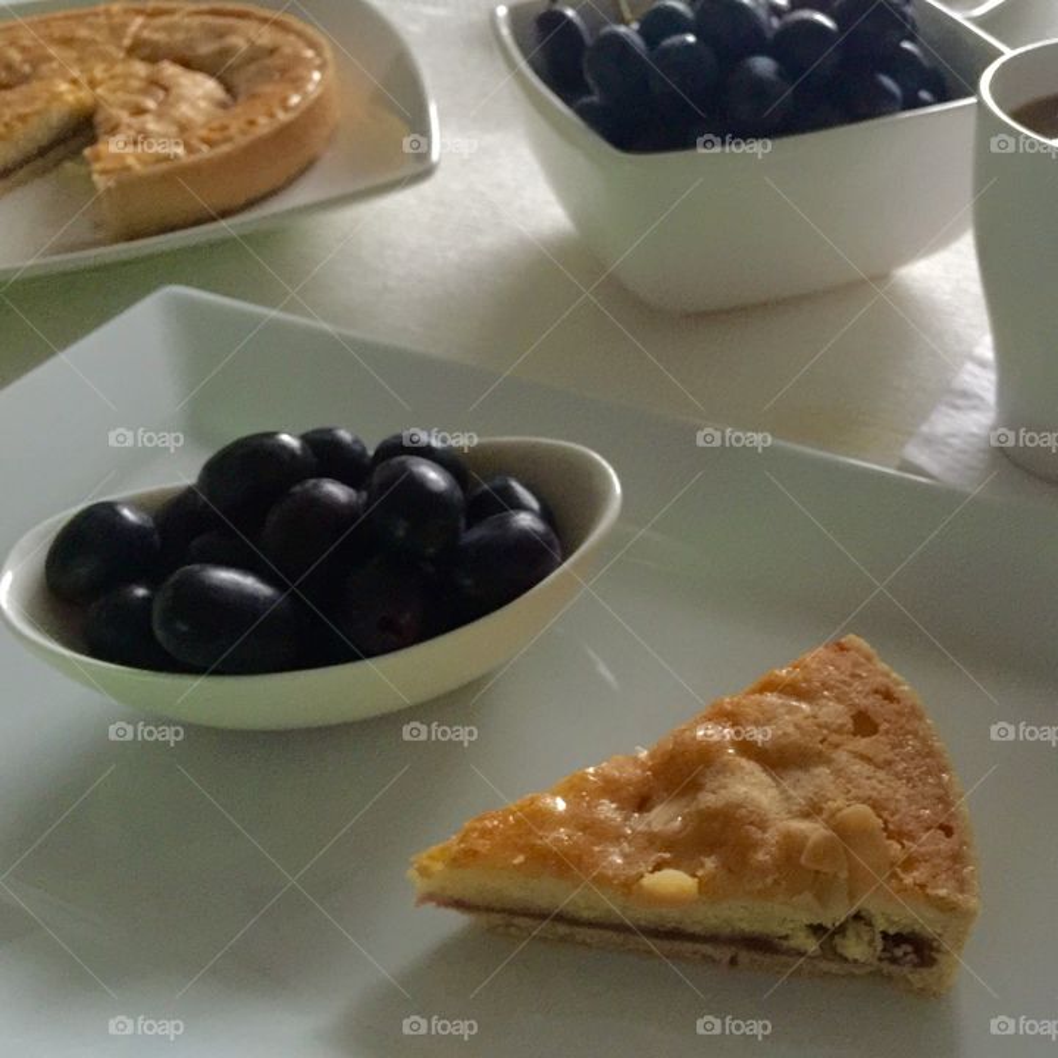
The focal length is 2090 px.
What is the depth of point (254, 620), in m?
0.38
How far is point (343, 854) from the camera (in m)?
0.38
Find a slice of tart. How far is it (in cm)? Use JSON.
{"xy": [745, 835], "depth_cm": 37.1}
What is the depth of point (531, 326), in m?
0.52
